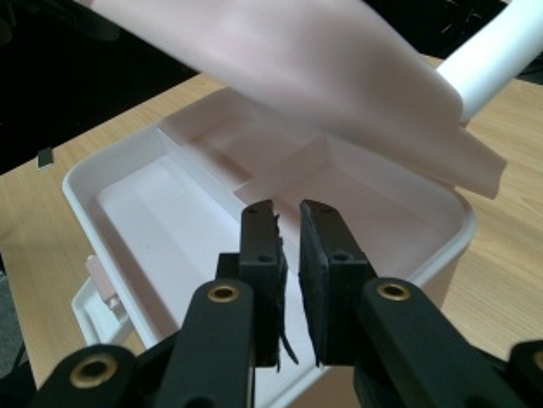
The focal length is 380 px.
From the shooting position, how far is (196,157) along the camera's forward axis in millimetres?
285

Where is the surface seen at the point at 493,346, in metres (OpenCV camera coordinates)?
(0.151, 0.097, 0.261)

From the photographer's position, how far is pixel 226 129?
304 mm

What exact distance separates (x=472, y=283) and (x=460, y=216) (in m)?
0.142

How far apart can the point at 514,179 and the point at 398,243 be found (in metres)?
0.232

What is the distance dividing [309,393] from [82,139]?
52.8 centimetres

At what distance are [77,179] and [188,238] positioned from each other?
95 millimetres

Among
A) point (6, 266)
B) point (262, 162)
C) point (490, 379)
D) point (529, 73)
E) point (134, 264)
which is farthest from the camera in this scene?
point (529, 73)

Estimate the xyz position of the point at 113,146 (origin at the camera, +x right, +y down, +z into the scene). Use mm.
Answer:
(-114, -41, 267)

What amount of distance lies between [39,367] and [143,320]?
20.7cm

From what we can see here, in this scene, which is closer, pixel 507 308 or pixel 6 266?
pixel 507 308

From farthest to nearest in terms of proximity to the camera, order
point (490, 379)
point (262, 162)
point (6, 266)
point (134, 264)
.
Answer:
point (6, 266) → point (262, 162) → point (134, 264) → point (490, 379)

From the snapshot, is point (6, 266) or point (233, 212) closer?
point (233, 212)

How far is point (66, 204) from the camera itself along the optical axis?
443 mm

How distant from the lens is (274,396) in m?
0.135

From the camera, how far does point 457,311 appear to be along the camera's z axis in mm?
281

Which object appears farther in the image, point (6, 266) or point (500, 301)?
point (6, 266)

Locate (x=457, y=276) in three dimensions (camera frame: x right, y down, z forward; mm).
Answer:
(145, 57, 301)

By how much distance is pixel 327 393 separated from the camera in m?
0.161

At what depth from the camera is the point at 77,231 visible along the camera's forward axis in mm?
405

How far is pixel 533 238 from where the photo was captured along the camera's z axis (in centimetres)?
31.4

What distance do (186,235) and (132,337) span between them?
0.131m

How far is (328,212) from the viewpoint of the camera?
98mm
